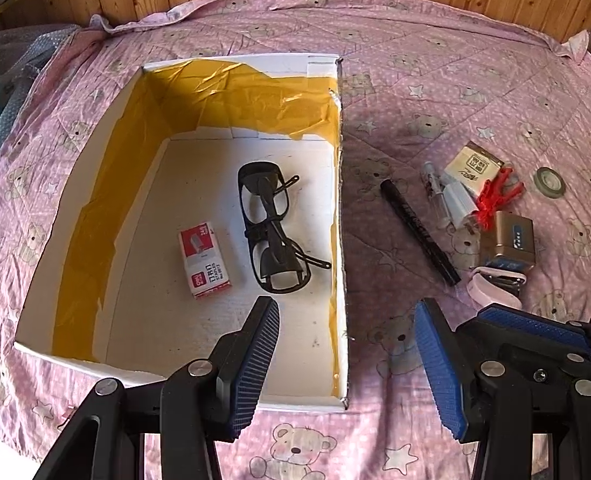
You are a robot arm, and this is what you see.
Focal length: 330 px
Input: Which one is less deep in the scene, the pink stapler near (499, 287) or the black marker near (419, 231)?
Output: the pink stapler
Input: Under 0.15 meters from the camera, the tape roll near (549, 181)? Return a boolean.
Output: false
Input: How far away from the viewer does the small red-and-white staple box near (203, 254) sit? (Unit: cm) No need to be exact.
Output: 31 centimeters
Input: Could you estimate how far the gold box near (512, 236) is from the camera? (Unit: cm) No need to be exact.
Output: 26 centimeters
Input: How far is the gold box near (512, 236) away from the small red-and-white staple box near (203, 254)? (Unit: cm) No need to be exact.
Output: 29 centimeters
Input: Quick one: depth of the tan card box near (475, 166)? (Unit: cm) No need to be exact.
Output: 33 centimeters
